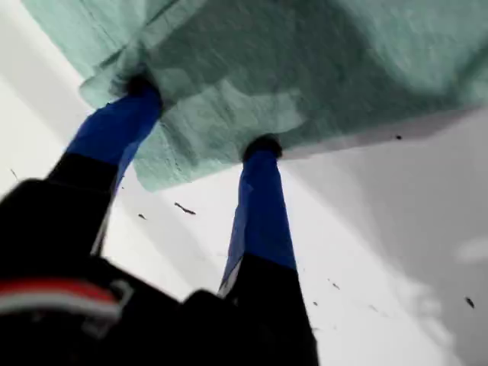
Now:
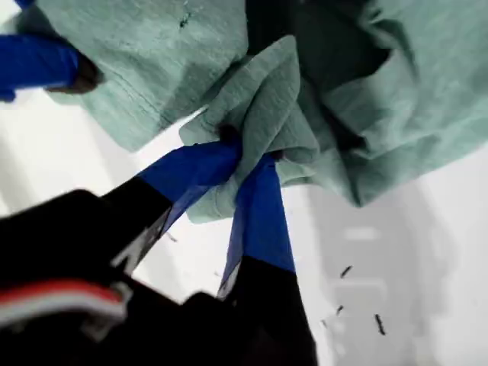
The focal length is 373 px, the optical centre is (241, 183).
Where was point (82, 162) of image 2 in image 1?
[15, 146]
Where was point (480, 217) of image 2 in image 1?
out of view
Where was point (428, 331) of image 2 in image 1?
out of view
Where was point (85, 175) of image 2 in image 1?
[28, 164]
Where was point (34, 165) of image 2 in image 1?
out of view
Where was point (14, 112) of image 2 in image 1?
out of view
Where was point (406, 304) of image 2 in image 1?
out of view
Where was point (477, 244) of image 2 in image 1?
out of view
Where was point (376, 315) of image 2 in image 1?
out of view
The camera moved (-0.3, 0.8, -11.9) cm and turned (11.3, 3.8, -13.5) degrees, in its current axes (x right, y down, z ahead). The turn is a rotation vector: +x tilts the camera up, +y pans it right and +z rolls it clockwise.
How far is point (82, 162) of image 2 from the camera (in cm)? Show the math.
Same point in image 1: (15, 146)
Lens distortion: small
With the camera's turn undone = (15, 146) rotated by (-11.3, -3.8, 13.5) degrees = (-10, 163)
Parallax in x = -10 - 82 = -92 px
Pixels from centre = -10 - 241 = -251 px
Depth = (focal length * move right - pixels from centre * move ahead) / parallax = (373 * (-0.3) - (-251) * (-11.9)) / (-92) = (-111.9 - 2986.9) / (-92) = -3098.8 / (-92) = 33.7 cm
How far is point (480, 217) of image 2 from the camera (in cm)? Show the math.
Same point in image 1: out of view, so can't triangulate
Depth by eye ≈ 21.1 cm
